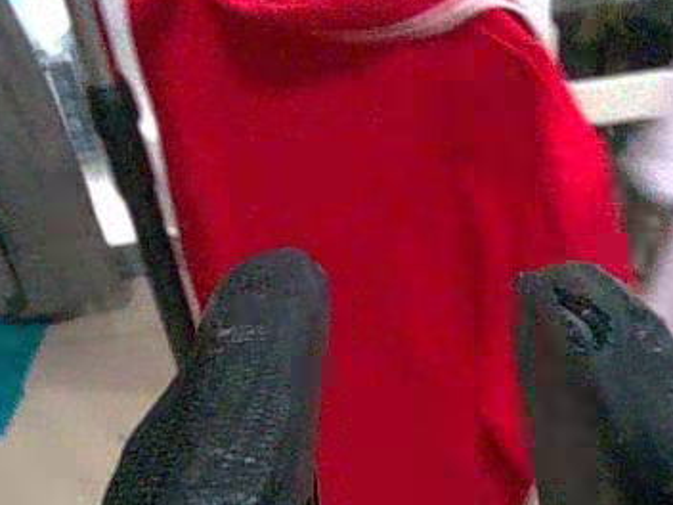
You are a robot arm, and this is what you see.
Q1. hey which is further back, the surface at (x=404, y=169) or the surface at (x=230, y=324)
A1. The surface at (x=404, y=169) lies farther out.

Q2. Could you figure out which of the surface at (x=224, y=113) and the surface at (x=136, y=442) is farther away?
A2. That's the surface at (x=224, y=113).

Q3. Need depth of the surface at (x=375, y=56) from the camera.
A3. It's about 39.8 centimeters away.

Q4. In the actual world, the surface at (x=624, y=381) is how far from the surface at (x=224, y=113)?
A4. Just about 45.3 centimeters.

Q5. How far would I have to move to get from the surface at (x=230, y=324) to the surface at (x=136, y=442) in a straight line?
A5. About 1.5 centimeters, straight-line.

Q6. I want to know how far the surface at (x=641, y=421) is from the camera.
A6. The depth is 6.5 centimeters.

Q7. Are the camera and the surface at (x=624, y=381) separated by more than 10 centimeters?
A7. No.

